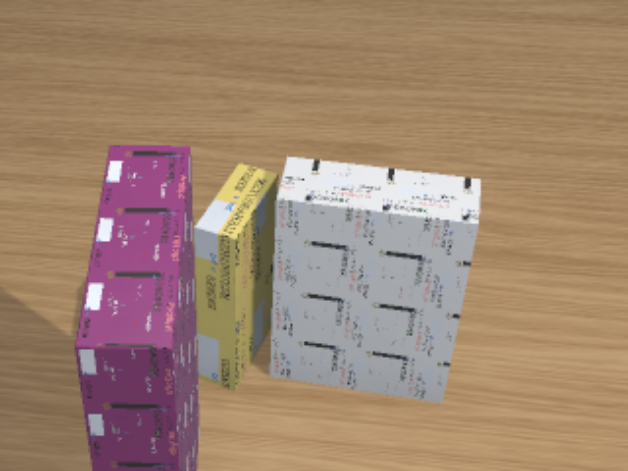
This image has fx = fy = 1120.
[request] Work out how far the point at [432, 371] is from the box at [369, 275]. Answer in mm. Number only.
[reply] 125
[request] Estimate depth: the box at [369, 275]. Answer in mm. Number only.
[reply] 935
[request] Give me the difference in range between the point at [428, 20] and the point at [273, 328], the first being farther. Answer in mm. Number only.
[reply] 514
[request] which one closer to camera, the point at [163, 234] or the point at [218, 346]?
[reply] point at [163, 234]
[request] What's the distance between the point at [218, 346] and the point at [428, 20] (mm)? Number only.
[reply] 685
